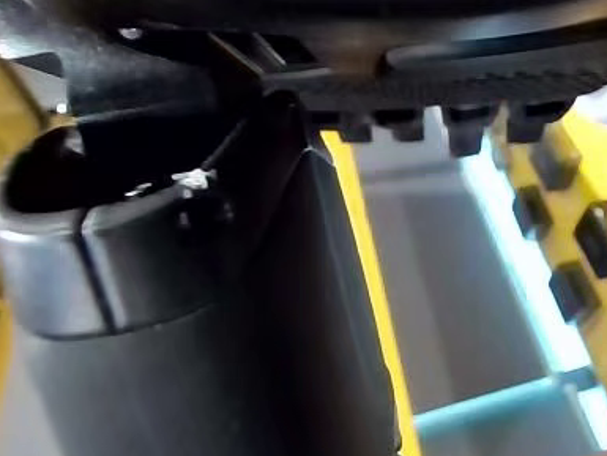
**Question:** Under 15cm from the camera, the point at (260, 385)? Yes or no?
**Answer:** yes

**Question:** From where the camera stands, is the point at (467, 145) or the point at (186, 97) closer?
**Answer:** the point at (186, 97)

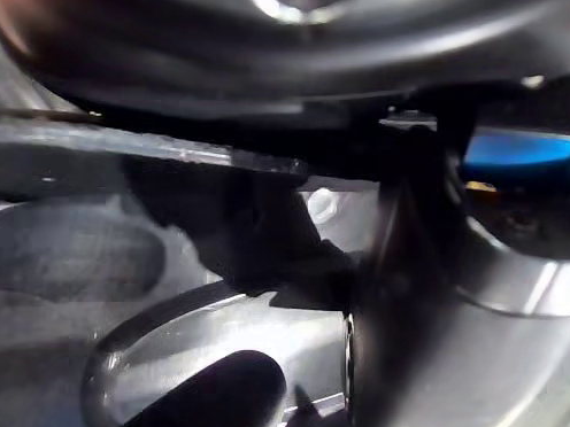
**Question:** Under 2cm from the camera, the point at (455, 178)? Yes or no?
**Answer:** no

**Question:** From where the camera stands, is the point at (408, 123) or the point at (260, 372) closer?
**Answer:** the point at (408, 123)

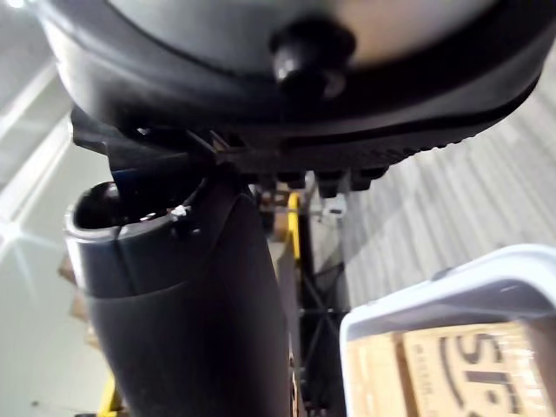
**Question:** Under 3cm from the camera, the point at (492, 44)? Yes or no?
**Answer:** no

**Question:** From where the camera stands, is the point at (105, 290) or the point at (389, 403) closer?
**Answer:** the point at (105, 290)

